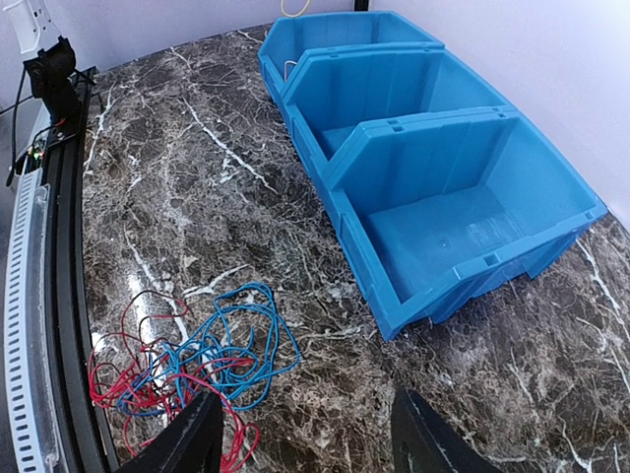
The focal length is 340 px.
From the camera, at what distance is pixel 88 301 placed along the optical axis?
302 mm

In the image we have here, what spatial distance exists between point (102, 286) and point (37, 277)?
4.07 inches

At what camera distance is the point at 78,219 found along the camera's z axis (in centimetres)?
36.4

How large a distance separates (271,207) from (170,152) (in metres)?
0.178

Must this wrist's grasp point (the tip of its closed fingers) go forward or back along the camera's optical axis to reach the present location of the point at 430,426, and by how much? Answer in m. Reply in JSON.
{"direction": "back", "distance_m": 0.023}

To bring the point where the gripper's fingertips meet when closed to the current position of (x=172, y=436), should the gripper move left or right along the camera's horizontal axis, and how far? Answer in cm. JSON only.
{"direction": "left", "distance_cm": 3.2}

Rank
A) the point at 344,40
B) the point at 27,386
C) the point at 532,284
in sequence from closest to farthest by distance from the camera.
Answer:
the point at 27,386
the point at 532,284
the point at 344,40

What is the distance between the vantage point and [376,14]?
1.521 feet

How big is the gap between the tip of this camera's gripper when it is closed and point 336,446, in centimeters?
18.4

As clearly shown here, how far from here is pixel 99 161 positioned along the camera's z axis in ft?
1.393

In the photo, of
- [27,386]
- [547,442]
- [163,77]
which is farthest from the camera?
[163,77]

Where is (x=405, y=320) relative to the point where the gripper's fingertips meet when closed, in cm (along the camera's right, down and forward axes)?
(7.1, 0.8, 13.6)

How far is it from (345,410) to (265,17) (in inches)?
34.05

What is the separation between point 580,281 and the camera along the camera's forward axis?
1.030 feet

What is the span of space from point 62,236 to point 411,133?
416mm

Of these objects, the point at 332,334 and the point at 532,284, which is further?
the point at 532,284

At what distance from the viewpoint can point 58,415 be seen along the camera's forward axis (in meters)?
0.231

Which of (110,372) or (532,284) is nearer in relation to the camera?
(110,372)

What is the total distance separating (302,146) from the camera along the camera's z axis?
372 millimetres

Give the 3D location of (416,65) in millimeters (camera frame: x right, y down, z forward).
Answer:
(149, -230, 396)

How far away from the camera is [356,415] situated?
250mm

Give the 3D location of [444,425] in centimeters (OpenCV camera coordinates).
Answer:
(3.5, 4.7, 7.0)

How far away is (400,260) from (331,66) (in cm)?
23.8

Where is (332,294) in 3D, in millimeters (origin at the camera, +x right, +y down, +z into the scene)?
(25, 53, 314)

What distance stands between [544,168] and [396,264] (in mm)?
194

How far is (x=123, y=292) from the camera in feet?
1.019

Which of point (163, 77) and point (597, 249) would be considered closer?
point (597, 249)
